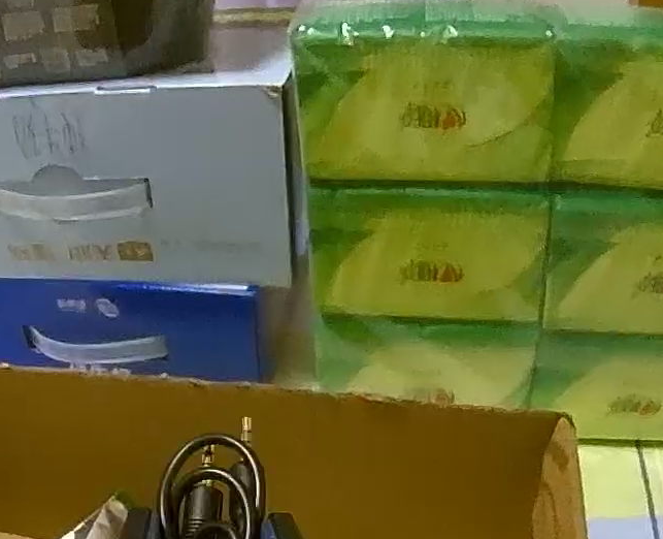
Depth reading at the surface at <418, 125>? 0.386 m.
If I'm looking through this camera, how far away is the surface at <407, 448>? 0.314 m.
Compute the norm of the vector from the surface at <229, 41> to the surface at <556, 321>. 0.260 m.
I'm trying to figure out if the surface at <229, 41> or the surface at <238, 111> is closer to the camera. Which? The surface at <238, 111>.
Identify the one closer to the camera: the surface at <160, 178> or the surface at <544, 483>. The surface at <544, 483>.
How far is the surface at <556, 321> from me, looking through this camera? 0.423 m.
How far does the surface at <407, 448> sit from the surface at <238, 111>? 0.199 m.
